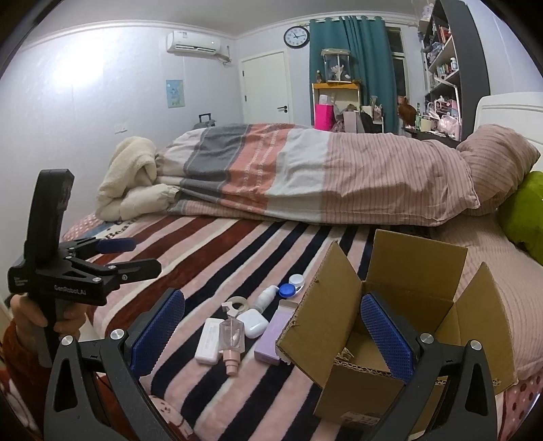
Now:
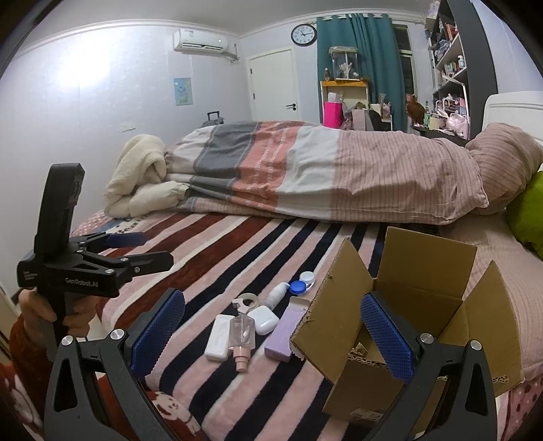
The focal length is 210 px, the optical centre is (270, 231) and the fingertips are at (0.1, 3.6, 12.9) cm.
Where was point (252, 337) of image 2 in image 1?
[241, 341]
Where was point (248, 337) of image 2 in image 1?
[238, 340]
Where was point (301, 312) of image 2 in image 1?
[288, 316]
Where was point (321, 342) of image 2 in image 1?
[306, 348]
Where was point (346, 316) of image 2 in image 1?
[335, 319]
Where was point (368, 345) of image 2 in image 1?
[358, 349]
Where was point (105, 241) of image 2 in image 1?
[95, 246]
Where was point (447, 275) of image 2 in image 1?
[437, 277]
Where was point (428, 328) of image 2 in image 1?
[425, 329]
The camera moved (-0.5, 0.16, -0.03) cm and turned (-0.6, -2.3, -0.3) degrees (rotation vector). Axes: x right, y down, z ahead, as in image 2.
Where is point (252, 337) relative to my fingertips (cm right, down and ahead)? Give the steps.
Match in image 1: (241, 341)
Lens distortion: too large to triangulate
Depth by eye ≈ 28.4 cm
Right of the camera ≈ -2.7 cm
Down from the camera ≈ 15.9 cm
From the fingertips = (right, down, depth) − fingertips = (-2.7, 15.9, 28.4) − (0.1, 3.6, 12.9) = (-2.8, 12.3, 15.5) cm
Between the fingers? no
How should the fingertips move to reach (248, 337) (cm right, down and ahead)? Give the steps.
Match in image 1: (238, 340)
Lens distortion: too large to triangulate
Depth by eye ≈ 28.2 cm
Right of the camera ≈ -3.2 cm
Down from the camera ≈ 15.8 cm
From the fingertips = (right, down, depth) − fingertips = (-3.2, 15.8, 28.2) − (0.1, 3.6, 12.9) = (-3.3, 12.2, 15.3) cm
Between the fingers? no
